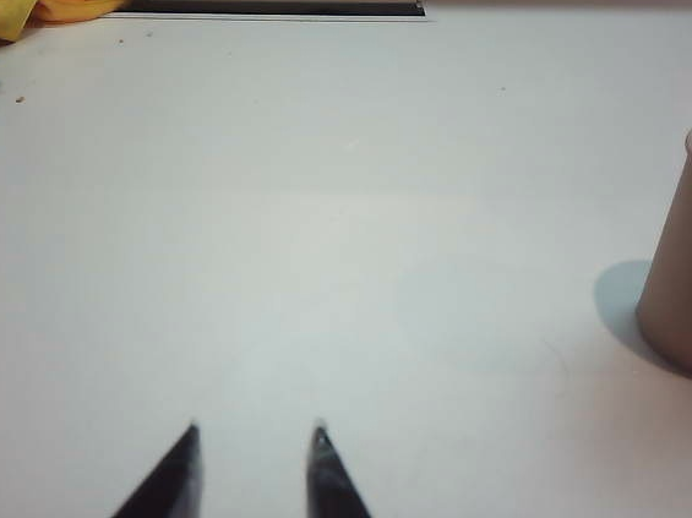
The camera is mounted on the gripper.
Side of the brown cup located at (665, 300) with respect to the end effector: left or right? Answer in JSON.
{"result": "right"}
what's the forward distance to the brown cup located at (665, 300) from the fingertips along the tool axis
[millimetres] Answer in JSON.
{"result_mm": 133}
